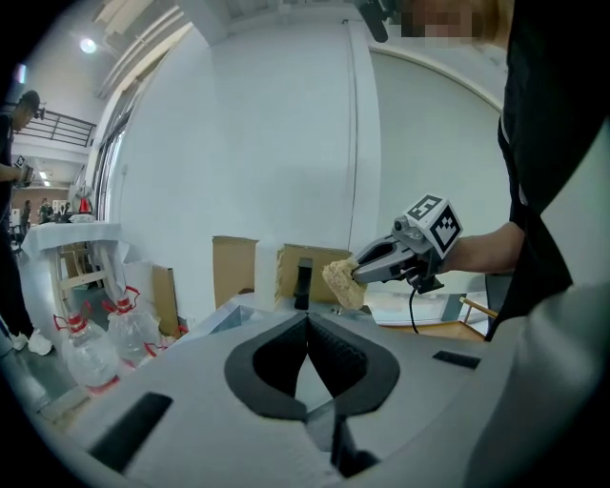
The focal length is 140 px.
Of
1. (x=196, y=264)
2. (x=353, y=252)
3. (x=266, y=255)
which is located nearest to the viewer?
(x=266, y=255)

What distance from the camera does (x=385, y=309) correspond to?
664 mm

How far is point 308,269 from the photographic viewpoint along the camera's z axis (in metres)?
0.44

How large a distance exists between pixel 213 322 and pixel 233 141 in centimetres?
75.2

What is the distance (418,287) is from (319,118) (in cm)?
69.9

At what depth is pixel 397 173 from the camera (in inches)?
27.36

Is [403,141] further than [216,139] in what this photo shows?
Yes

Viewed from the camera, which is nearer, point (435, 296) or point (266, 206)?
point (266, 206)

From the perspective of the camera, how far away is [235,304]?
44.3cm

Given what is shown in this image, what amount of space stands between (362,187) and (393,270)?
412 millimetres

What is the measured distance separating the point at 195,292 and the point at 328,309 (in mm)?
726

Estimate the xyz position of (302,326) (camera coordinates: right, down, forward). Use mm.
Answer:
(-1, 60, 94)

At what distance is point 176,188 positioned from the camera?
62.7cm

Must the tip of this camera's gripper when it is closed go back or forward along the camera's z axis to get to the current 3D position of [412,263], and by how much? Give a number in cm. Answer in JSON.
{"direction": "forward", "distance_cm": 8.6}

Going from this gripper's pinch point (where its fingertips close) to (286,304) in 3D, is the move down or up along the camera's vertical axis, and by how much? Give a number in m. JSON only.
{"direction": "down", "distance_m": 0.171}

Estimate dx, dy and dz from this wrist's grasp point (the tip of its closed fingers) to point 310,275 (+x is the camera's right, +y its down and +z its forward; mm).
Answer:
(10, 55, 343)

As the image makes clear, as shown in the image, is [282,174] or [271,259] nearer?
[271,259]

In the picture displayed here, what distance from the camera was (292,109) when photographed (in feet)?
1.70

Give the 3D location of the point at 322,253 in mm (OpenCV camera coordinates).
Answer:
(68, 42, 536)

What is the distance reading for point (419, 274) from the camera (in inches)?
8.02

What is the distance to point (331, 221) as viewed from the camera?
1.811 feet

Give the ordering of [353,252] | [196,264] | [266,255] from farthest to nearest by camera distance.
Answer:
[196,264] → [353,252] → [266,255]

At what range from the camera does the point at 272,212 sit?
579 millimetres

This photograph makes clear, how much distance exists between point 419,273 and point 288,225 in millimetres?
471

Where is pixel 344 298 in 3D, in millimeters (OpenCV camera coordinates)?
(64, 92, 219)

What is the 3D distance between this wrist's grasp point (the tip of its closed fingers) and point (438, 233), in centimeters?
20.3

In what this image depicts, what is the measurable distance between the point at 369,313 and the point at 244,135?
3.026ft
